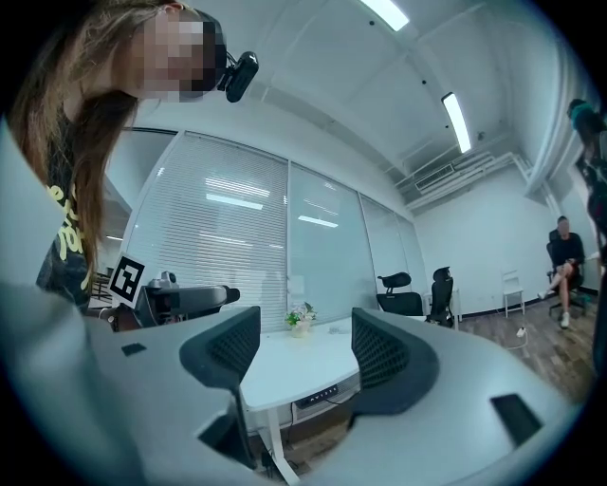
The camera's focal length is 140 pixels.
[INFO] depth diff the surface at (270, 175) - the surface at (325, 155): -0.56 m
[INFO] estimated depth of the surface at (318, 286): 1.13 m
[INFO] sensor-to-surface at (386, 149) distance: 2.20 m
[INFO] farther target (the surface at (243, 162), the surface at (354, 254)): the surface at (354, 254)
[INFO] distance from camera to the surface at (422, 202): 2.70 m
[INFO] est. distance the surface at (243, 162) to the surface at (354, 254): 1.41 m
